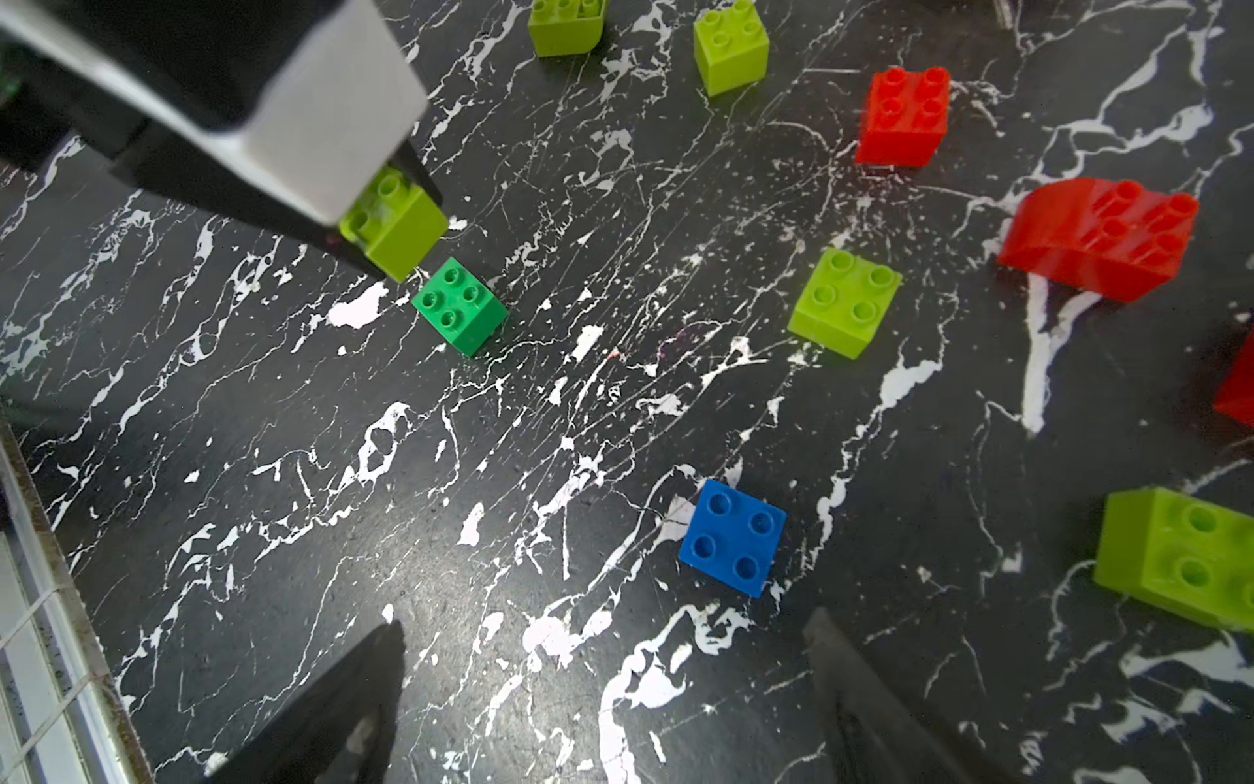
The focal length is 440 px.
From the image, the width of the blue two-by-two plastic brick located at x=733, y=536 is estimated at 3.2 centimeters.
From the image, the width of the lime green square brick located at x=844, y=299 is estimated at 3.2 centimeters.
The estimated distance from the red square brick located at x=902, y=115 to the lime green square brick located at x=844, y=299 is 9.1 centimeters.
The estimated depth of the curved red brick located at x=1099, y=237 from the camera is 16.5 centimeters.
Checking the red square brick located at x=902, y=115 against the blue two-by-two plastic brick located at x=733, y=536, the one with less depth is the blue two-by-two plastic brick.
